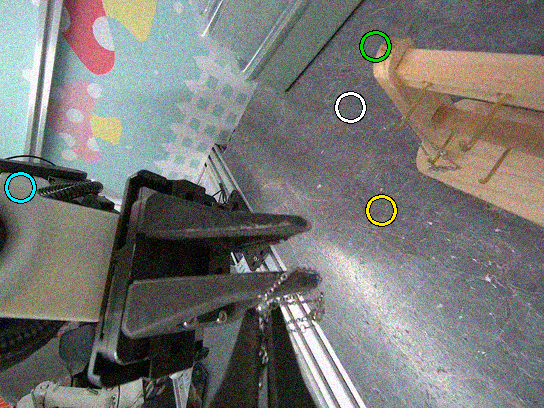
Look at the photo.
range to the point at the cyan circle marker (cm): 7.1
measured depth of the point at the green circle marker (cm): 37.3
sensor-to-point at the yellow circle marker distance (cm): 33.6
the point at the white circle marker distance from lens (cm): 39.2
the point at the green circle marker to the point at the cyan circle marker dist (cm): 45.7
